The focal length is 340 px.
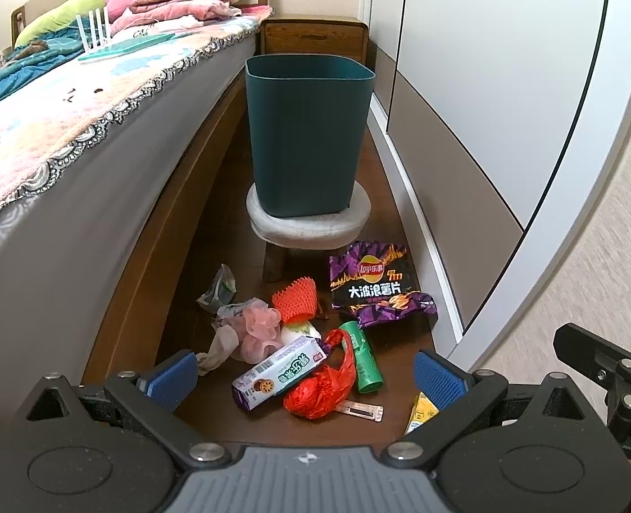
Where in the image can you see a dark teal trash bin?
[308, 138]

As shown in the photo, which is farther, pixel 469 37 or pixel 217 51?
pixel 217 51

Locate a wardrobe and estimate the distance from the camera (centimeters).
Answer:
(490, 107), 45.7 centimeters

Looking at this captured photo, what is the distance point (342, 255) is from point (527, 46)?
0.55 m

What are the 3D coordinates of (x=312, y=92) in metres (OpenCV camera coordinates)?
(-0.004, -0.254, 0.478)

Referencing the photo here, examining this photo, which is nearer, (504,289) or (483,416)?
(483,416)

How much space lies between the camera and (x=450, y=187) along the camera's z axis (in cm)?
64.5

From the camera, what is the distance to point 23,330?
0.21 m

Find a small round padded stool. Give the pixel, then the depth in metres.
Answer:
[308,224], 0.665 metres

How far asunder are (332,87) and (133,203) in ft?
1.13

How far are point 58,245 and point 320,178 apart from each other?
459mm

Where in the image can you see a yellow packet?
[423, 411]

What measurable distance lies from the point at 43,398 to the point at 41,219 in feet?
0.83

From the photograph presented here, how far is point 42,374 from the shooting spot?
226mm

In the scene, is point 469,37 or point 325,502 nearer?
point 325,502

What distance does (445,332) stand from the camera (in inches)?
24.54

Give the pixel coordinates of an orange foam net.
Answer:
[294, 300]

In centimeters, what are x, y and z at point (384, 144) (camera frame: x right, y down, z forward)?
(24.8, -40.0, 114.1)

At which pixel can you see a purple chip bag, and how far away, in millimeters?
(378, 287), 729 millimeters

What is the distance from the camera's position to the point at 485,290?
498mm

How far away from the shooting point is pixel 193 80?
0.60 meters

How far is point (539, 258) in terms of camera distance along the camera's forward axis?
0.34m

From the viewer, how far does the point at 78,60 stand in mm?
643
